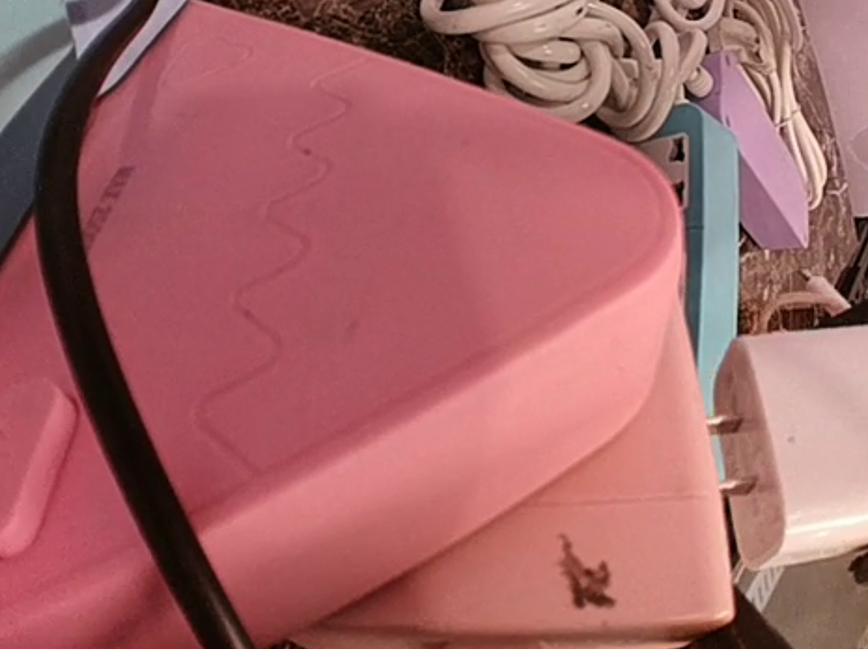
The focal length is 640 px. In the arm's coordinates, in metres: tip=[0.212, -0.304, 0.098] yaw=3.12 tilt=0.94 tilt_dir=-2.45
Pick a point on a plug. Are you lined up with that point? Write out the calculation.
Plug: pixel (852, 446)
Where the gripper would land if lowered straight down: (501, 600)
Gap right in the picture ≈ 0.039 m
Gap up in the picture ≈ 0.022 m
Picture right, in the arm's axes = (cos(yaw), sin(yaw)) = (cos(3.12), sin(3.12)) = (-1.000, 0.022)
Picture up, in the arm's axes = (-sin(yaw), cos(yaw)) = (-0.022, -1.000)
Move = gap right * picture right + gap up * picture up = 0.039 * (-1.000, 0.022) + 0.022 * (-0.022, -1.000) = (-0.039, -0.021) m
Target = tip + move = (0.212, -0.304) + (-0.039, -0.021) = (0.173, -0.325) m
Length of the move = sqrt((-0.039)^2 + (-0.021)^2) = 0.044 m
Lined up (within 0.02 m)? 0.044 >= 0.02, so no
